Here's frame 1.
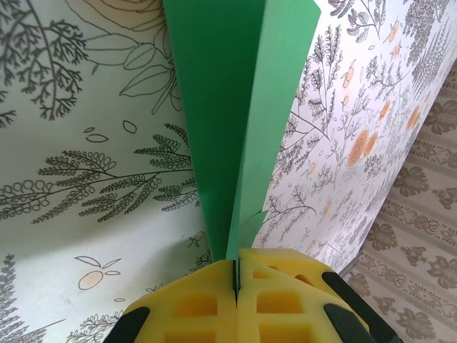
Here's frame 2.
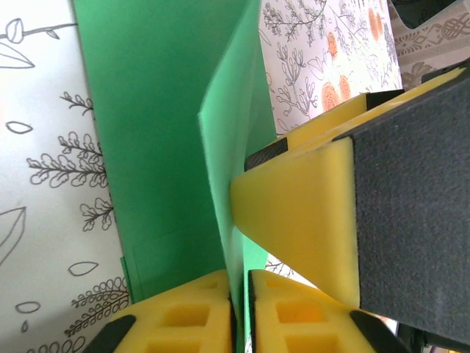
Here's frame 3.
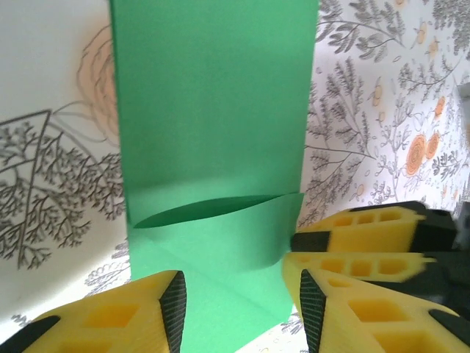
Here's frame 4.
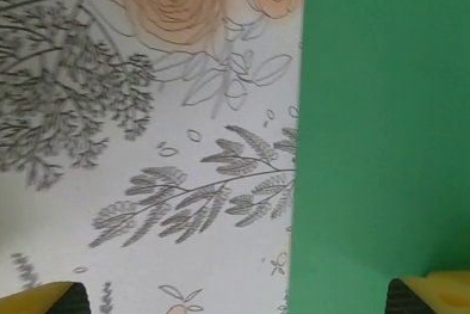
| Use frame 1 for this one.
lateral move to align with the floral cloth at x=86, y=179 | Left: 45 mm. |
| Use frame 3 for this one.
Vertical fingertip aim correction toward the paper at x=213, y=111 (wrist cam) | Up. |
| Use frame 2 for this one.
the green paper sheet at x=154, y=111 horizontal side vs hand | Left. |
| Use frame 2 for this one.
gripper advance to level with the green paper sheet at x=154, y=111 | 24 mm. |
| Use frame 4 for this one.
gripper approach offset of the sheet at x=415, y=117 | 82 mm. |
